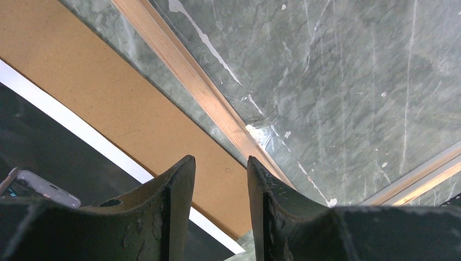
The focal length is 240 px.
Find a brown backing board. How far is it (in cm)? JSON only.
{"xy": [51, 48], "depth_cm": 18.3}
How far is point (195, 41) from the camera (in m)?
0.200
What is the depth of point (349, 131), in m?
0.262
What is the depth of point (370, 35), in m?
0.221
